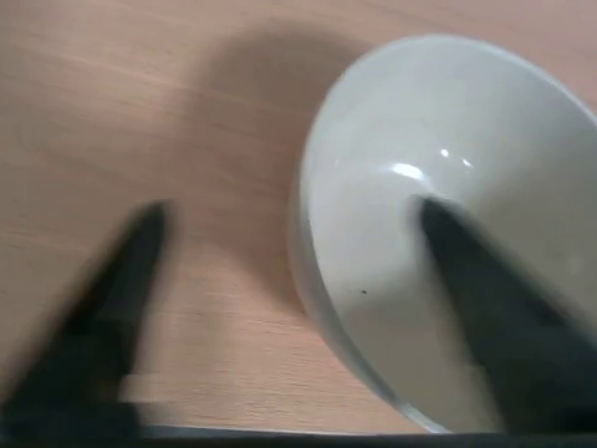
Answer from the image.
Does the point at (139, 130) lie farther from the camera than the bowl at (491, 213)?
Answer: No
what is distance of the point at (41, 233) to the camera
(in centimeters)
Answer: Looks like 16.6 cm.
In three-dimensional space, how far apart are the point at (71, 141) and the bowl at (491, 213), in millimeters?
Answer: That's roughly 206 mm.
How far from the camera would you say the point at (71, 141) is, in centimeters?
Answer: It's roughly 16.9 cm from the lens.
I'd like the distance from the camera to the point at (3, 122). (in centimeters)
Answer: I'd estimate 16.2 cm.
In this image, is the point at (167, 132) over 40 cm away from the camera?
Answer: No
